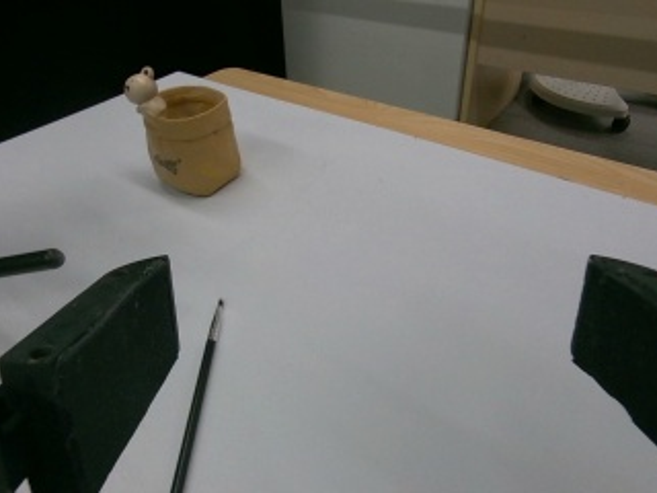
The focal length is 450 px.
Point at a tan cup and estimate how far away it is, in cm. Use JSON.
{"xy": [191, 130], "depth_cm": 36.9}
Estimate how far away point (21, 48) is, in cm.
94.1
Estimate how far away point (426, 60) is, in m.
1.467
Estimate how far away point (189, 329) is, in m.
0.293
